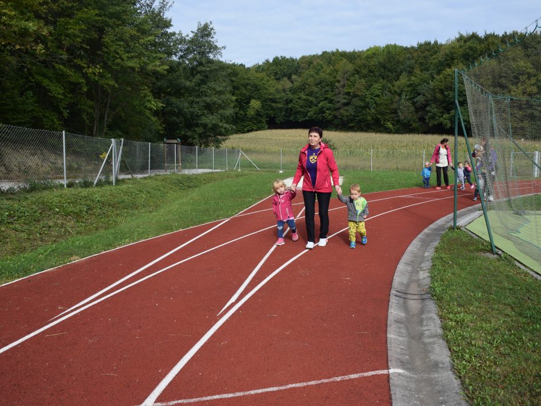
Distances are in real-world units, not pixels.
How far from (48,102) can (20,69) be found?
279 centimetres

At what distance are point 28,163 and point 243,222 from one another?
263 inches

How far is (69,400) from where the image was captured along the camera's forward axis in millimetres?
3641

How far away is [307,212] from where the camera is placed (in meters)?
8.54

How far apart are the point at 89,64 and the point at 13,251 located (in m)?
20.3

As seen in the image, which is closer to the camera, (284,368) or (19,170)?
(284,368)

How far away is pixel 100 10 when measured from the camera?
26.3 m

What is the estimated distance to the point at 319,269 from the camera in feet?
23.6

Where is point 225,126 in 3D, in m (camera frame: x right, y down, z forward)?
(-4.75, -8.08, 46.27)

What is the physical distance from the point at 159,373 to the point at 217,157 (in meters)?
30.8

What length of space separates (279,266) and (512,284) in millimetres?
3508

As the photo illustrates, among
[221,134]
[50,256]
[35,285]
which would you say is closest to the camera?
[35,285]

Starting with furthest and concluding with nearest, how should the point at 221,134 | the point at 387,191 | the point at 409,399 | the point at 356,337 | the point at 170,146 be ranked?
the point at 221,134, the point at 170,146, the point at 387,191, the point at 356,337, the point at 409,399

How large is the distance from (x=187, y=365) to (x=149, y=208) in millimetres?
11933

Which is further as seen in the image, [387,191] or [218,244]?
[387,191]

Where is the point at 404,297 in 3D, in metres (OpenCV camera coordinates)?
(1.82, 1.28, 5.87)

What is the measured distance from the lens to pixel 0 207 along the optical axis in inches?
407

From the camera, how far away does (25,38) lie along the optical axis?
18.9m

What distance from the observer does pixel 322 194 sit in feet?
27.5

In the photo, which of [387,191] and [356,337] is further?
[387,191]

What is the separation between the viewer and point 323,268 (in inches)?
286

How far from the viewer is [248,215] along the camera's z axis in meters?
12.8

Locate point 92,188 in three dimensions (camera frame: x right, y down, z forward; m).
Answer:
(-6.11, -0.49, 15.23)
